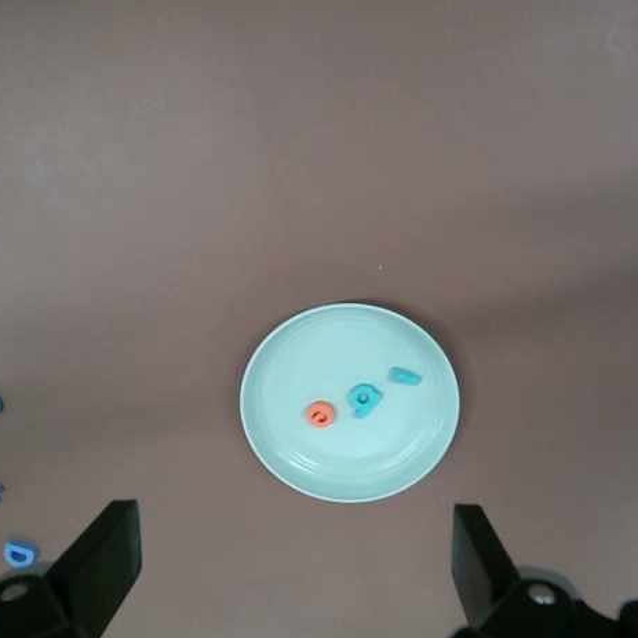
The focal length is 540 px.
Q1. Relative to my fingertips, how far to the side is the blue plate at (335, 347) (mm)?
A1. 13 millimeters right

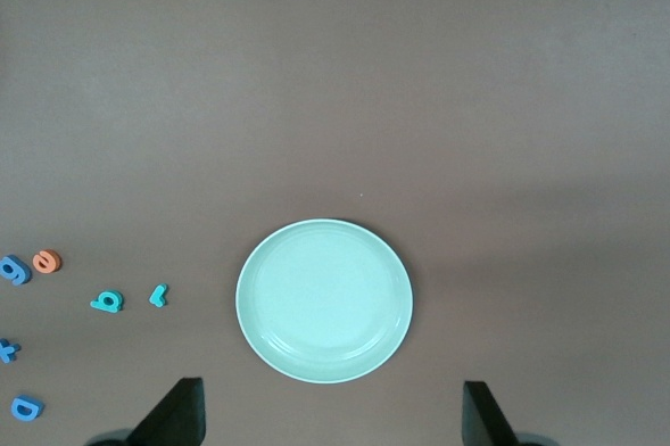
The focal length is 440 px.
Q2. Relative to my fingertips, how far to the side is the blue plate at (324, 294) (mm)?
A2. 35 millimeters left

